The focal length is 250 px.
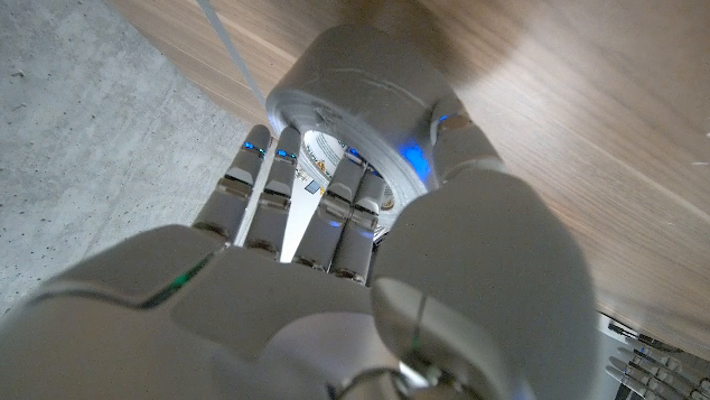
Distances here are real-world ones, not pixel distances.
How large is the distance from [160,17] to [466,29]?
1.257 ft

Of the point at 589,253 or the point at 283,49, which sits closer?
the point at 283,49

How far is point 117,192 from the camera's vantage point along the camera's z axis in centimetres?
52.8

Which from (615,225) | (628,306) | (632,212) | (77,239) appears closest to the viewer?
(632,212)

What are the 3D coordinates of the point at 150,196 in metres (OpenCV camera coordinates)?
(-0.534, -0.008, 0.638)

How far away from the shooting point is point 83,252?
0.508m

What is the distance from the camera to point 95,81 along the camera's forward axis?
0.400 meters

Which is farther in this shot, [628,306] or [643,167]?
[628,306]

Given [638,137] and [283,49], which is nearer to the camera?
[638,137]

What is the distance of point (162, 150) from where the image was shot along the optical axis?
61.4 cm

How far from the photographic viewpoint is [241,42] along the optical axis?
27.3cm

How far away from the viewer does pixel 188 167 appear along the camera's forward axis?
748 millimetres

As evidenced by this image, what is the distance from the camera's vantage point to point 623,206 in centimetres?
21.2

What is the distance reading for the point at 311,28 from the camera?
7.66 inches

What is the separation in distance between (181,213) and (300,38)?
82.8cm

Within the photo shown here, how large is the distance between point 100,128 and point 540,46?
2.067 feet

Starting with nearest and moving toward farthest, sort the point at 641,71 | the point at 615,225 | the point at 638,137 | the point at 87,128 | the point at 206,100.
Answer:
the point at 641,71 → the point at 638,137 → the point at 615,225 → the point at 87,128 → the point at 206,100

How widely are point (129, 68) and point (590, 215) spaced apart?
2.330 feet

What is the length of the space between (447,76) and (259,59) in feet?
0.734

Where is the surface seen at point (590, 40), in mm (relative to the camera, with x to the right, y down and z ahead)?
(102, -63, 111)

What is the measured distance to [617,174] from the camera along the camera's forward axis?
178 millimetres

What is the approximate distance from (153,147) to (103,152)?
121mm

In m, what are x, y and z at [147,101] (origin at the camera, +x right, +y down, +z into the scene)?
(-0.430, -0.188, 0.510)
